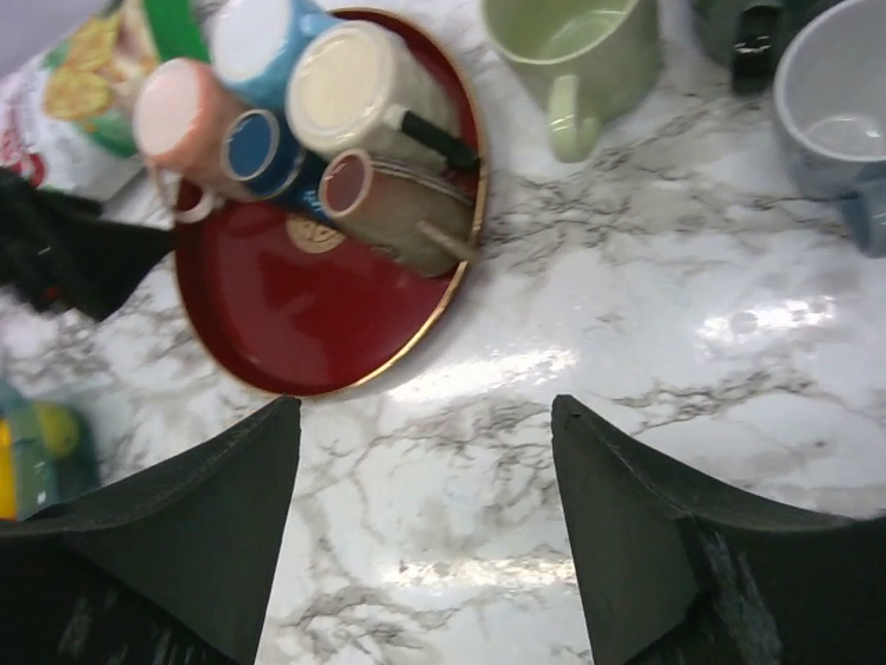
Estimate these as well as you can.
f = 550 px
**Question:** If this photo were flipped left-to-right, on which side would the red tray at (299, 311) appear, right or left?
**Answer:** right

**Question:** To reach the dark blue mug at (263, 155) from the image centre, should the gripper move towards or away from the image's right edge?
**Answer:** away from

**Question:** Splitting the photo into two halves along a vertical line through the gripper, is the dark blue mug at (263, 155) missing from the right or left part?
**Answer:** right

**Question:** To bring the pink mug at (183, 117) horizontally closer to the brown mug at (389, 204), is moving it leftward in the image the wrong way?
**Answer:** yes

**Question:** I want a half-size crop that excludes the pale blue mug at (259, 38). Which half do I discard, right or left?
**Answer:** left

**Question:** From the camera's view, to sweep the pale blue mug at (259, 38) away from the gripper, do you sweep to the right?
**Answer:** no

